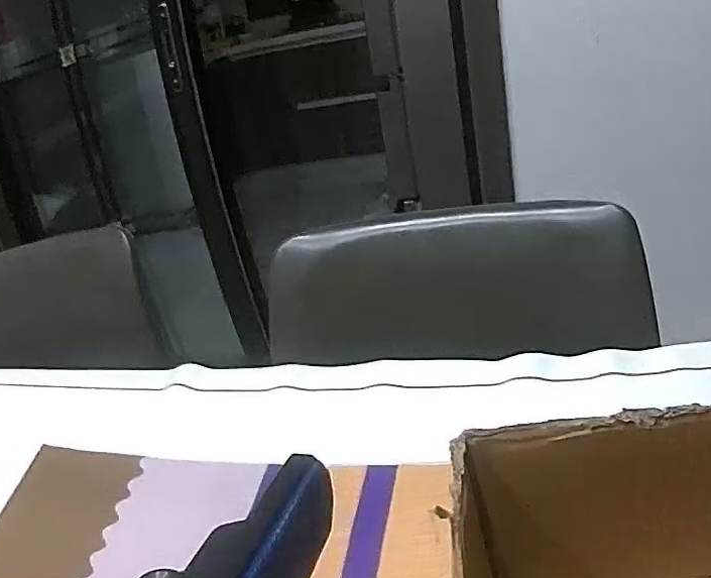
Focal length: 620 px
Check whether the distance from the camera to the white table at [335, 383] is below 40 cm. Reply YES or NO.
NO

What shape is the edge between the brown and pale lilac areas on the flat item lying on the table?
Wavy, scalloped edge

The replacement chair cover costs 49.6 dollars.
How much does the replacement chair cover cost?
49.6 dollars

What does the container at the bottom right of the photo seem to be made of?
It seems to be made of brown cardboard.

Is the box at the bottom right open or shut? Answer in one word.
Open

